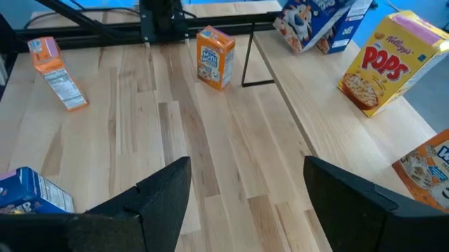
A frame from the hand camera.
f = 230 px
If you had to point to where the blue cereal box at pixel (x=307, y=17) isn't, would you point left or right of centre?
left
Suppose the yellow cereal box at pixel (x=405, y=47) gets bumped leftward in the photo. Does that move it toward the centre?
yes
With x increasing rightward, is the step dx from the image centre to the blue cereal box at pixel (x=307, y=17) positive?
yes
